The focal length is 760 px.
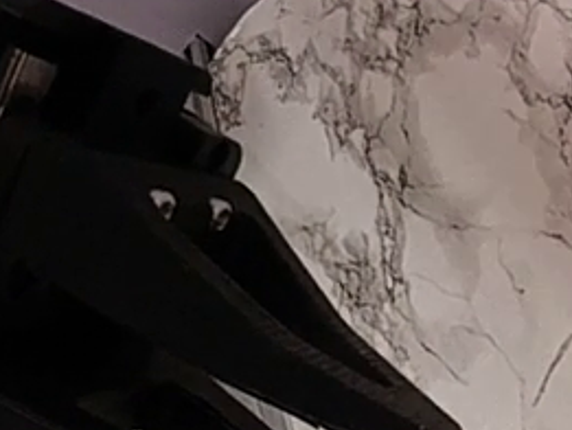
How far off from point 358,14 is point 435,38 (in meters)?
0.09

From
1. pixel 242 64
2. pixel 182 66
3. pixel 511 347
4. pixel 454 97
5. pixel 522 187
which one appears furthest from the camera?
pixel 242 64

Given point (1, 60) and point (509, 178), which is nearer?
point (1, 60)

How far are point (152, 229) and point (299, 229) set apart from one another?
29.2 cm

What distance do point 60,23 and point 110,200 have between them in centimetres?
3.7

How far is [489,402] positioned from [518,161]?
101 millimetres

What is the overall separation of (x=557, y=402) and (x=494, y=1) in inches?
8.14

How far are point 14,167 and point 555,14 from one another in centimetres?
27.2

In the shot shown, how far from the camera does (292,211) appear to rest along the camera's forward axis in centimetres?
41.5

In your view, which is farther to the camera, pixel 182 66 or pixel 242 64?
pixel 242 64

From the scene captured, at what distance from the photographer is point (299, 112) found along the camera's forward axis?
454 mm

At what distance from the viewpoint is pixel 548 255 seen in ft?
0.88

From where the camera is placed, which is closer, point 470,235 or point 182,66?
point 182,66

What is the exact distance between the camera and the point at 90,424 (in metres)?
0.12

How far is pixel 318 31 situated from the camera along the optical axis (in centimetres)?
48.0

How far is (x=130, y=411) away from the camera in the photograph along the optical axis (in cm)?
14.5

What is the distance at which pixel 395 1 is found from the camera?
425 millimetres

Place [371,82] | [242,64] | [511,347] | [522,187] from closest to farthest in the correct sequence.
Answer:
[511,347] → [522,187] → [371,82] → [242,64]

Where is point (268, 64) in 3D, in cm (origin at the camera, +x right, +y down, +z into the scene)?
(-1.3, -10.3, 51.6)

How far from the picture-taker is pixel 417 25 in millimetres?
400

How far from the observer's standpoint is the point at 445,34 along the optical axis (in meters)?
0.38

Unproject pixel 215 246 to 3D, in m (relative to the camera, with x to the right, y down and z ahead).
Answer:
(-0.014, 0.006, 0.152)

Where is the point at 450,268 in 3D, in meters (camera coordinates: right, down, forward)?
(0.067, 0.023, 0.306)
